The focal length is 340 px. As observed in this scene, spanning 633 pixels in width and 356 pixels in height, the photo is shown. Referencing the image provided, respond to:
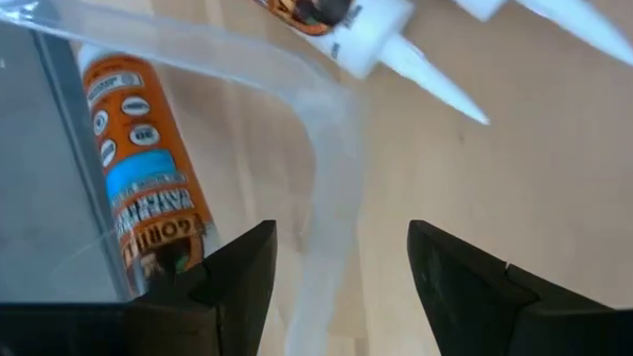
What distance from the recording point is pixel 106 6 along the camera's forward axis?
0.906 feet

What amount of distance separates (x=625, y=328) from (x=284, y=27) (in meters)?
0.242

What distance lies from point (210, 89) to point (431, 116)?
6.74 inches

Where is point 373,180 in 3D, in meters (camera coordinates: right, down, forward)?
(0.042, 0.002, 0.255)

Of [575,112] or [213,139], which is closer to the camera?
[575,112]

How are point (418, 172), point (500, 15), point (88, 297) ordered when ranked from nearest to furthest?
point (500, 15) < point (418, 172) < point (88, 297)

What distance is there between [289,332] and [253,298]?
11.20 inches

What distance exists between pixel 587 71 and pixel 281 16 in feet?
0.593

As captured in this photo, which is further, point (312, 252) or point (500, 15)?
point (312, 252)

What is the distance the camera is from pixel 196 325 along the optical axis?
0.048 m

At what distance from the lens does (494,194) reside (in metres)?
0.233

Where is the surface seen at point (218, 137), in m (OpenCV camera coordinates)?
(-0.083, -0.035, 0.291)

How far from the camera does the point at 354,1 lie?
0.183 meters

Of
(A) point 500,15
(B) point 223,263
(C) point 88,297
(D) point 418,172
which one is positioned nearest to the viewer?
(B) point 223,263

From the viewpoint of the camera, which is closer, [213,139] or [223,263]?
[223,263]

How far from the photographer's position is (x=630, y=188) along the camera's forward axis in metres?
0.208

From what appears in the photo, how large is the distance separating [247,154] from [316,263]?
110 mm

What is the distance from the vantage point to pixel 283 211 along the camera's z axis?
0.292 m

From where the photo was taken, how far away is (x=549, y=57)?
19.9 cm

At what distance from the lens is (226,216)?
12.37 inches

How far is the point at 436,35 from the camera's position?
0.212m

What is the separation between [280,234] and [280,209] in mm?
24

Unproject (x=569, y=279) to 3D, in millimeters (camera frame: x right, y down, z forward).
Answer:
(175, 70, 235)
